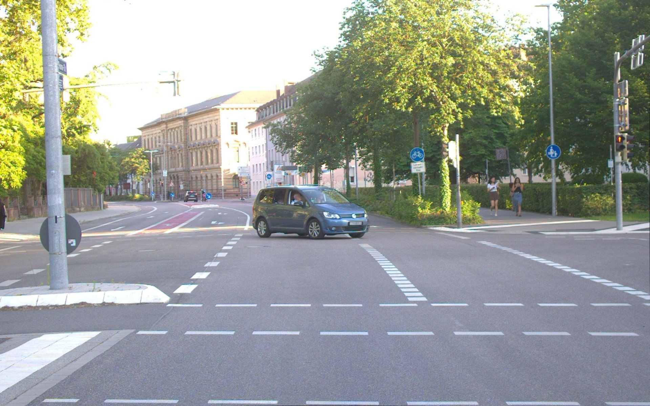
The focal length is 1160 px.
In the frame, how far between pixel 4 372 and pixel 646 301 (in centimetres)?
927

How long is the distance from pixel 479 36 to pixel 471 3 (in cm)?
126

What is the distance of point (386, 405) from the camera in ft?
26.9

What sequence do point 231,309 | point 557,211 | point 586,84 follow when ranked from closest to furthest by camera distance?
point 231,309
point 586,84
point 557,211

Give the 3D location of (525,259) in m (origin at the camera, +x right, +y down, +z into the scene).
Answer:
(4.14, 1.23, 23.69)

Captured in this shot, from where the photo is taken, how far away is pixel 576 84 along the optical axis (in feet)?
154

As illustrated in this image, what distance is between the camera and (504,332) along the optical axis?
1239 centimetres

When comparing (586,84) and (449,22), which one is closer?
(449,22)

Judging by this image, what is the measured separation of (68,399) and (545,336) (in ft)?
18.1

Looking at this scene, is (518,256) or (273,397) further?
(518,256)

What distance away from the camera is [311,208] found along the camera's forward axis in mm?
34484

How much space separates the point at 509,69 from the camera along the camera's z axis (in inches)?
1660

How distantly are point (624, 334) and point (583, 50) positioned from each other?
37991mm

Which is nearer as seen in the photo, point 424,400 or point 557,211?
point 424,400

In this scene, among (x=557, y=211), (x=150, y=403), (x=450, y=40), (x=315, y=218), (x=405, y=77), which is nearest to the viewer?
(x=150, y=403)

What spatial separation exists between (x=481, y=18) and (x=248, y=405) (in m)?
35.3

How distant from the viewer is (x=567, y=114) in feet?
172

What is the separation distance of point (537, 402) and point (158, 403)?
2698 millimetres

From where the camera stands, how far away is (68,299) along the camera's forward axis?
1549 cm

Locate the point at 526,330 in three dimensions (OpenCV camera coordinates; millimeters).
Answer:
(2199, 1409, 12528)

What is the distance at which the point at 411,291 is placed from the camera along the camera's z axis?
17.2m

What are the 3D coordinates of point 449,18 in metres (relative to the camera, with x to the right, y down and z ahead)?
(4.47, -6.32, 40.88)

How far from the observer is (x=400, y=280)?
1922 centimetres
